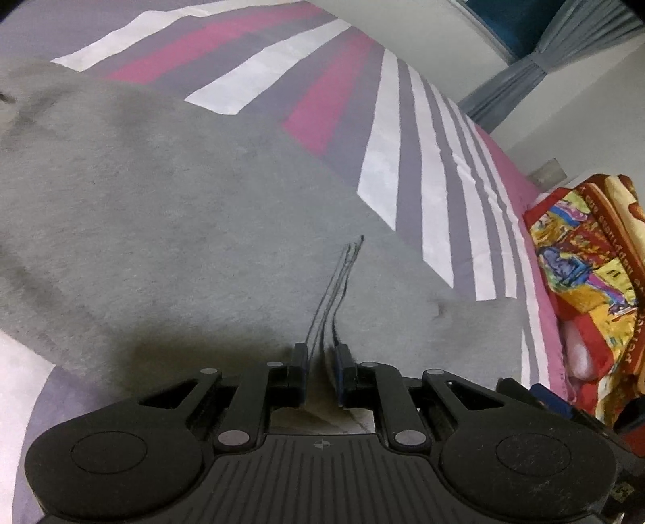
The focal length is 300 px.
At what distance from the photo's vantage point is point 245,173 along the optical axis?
219 millimetres

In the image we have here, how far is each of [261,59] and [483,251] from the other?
449mm

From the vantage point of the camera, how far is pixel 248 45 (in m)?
0.346

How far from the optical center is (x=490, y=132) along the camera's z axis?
5.234 feet

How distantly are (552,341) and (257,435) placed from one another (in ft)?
2.303

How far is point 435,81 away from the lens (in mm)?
1466

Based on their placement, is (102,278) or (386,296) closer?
(102,278)

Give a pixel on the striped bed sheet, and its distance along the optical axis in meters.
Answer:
[407,169], 0.400 meters

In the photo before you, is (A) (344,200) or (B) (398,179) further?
(B) (398,179)

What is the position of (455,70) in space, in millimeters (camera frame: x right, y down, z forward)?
(818, -1271, 1370)

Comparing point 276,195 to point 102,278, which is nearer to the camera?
point 102,278

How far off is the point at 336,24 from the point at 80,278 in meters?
1.019

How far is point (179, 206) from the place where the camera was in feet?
0.587

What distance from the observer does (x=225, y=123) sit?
22.8cm

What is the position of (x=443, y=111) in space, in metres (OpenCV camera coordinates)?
(0.363, -0.494, 0.739)

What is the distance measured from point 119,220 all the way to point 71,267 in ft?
0.141

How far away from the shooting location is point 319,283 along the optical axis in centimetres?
21.2

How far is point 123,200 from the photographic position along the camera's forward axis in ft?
0.512
